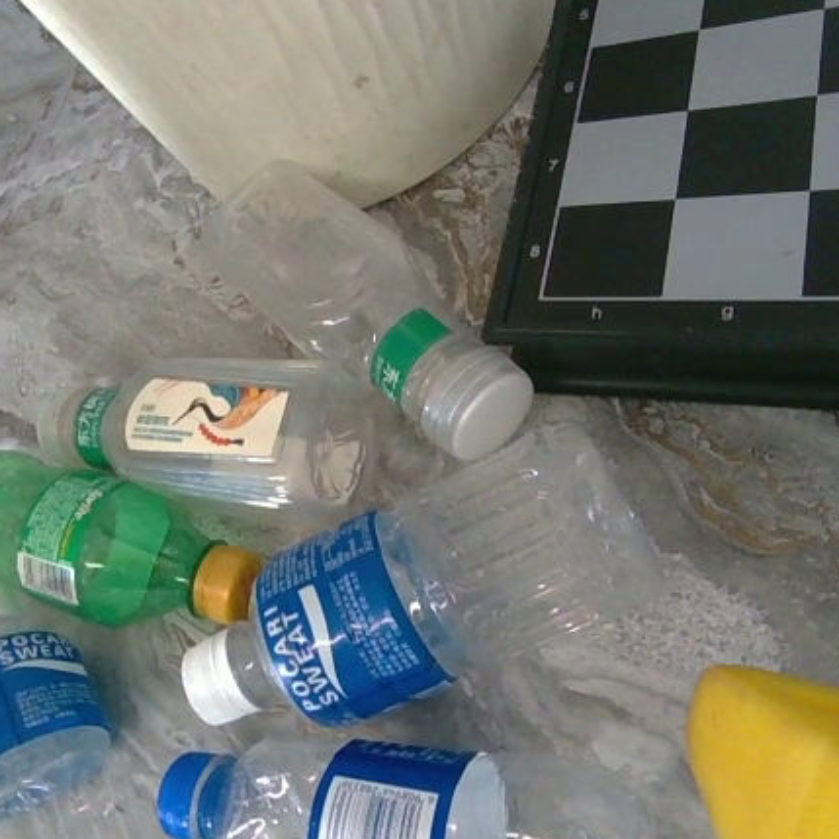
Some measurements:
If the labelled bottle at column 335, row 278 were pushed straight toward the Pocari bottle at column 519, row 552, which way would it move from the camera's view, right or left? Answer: right
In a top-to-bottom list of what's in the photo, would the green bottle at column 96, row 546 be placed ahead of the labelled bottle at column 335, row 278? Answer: no
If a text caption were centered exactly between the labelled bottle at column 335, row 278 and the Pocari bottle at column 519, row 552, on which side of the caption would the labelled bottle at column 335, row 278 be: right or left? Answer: left
